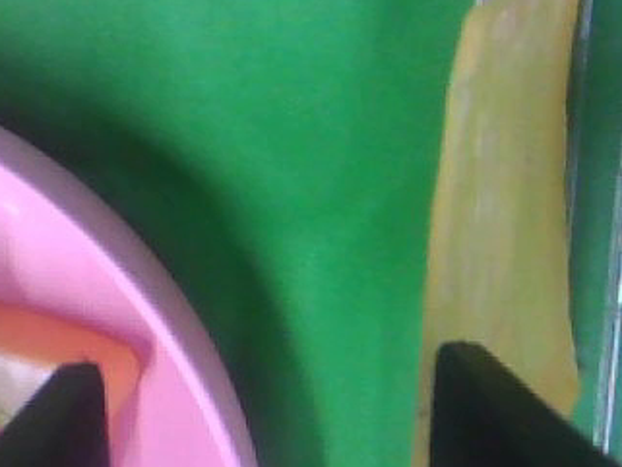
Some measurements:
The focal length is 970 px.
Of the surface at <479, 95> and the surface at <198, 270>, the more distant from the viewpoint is the surface at <198, 270>.
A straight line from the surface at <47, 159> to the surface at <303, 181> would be 5.4 centimeters long.
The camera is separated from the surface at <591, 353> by 20.6 centimeters.
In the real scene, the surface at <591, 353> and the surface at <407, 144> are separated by 5.7 centimeters, point to point.
